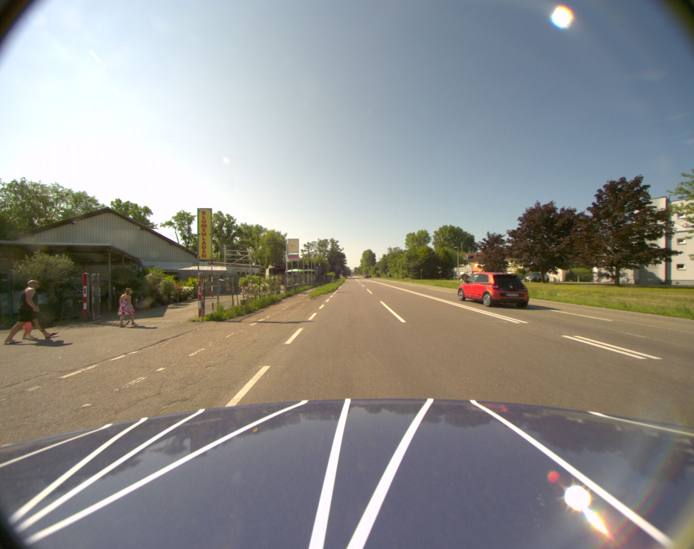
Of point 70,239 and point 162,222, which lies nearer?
point 70,239

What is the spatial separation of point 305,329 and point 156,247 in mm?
25811

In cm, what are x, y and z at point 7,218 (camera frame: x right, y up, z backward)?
(-3175, 549, -2267)

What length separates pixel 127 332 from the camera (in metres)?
8.38

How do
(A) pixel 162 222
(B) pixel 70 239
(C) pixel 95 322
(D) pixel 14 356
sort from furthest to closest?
(A) pixel 162 222 > (B) pixel 70 239 > (C) pixel 95 322 > (D) pixel 14 356

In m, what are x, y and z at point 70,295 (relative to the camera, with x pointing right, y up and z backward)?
(-17.32, -1.13, -15.20)

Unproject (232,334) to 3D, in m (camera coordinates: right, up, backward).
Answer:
(-3.66, -1.80, -7.68)

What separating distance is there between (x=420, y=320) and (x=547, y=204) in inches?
1301

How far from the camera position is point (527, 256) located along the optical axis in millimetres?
29869

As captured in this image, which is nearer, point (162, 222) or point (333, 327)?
point (333, 327)

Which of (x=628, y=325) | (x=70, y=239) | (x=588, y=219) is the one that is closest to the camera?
(x=628, y=325)

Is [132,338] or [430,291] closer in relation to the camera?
[132,338]

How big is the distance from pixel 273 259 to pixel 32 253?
39395 millimetres

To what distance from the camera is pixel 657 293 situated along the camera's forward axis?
16530 millimetres

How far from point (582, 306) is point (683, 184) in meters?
15.0

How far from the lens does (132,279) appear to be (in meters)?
14.0

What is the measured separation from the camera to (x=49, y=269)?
10.1 meters

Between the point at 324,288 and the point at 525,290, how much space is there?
1833 cm

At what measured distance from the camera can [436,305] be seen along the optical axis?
480 inches

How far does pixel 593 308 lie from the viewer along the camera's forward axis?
1141 cm

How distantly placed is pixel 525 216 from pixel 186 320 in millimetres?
37955

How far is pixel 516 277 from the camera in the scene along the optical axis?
906 cm

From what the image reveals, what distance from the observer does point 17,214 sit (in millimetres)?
26562
